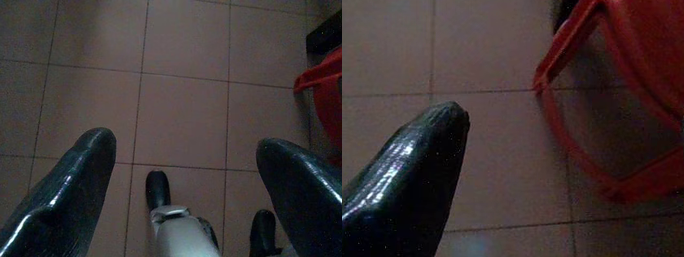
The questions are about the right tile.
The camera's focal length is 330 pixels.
Please report the distance between the lens and point [553, 227]. Answer: I'd estimate 70.9 cm.
Check whether the distance from the camera to point [572, 200] is below 110 cm. Answer: Yep.
Could you work out the distance between point [515, 254] and point [553, 227]? Answer: Somewhere around 9.4 cm.
Point [432, 182] is it farther from camera than point [515, 254]? Answer: Nope.
